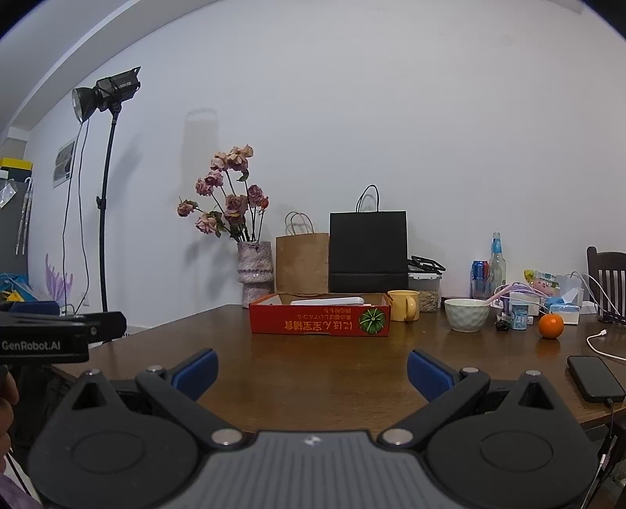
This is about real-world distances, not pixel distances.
Distance (the spot at (139, 124), the spot at (228, 58)) - 24.6 inches
distance from camera to the spot at (228, 58) - 43.3 inches
the spot at (512, 231) z distance from camera - 34.9 inches
